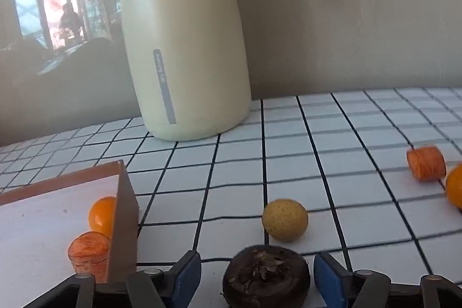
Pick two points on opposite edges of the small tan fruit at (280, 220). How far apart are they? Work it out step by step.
Real span: about 2.9 cm
Opposite edges: (262, 220), (308, 220)
Span in the image = 308 - 262 = 46 px
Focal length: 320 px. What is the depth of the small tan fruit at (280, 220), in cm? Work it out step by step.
Distance from the camera = focal length * real span / span in the image = 320 * 2.9 / 46 = 20.2 cm
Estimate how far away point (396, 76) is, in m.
0.432
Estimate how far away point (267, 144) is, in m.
0.311
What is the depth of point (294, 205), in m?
0.192
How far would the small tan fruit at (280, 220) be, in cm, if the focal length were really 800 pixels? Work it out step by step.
Distance from the camera = focal length * real span / span in the image = 800 * 2.9 / 46 = 50.4 cm
